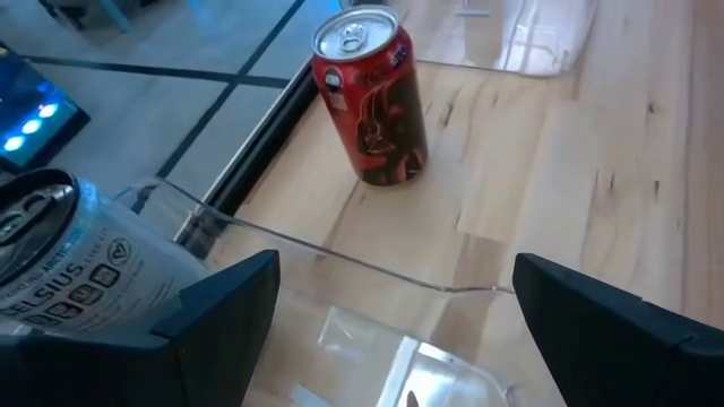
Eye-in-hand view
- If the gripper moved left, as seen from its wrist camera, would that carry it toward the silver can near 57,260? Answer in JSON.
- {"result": "yes"}
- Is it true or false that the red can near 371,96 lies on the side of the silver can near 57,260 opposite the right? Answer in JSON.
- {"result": "false"}
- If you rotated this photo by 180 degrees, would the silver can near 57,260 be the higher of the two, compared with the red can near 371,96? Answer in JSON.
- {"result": "yes"}
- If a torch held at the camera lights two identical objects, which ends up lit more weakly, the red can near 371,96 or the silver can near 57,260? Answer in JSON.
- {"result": "the red can"}
